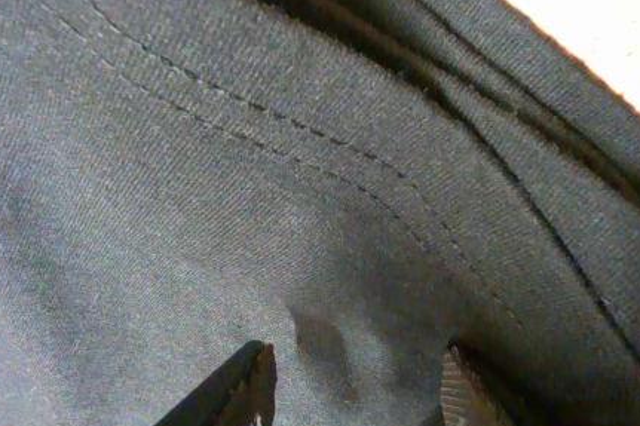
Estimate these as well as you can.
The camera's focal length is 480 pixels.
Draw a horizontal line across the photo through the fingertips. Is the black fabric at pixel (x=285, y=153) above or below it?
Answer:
In the photo, the black fabric at pixel (x=285, y=153) is above the fingertips.
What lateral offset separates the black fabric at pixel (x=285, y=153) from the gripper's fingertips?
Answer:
About 1.2 cm left, I think.
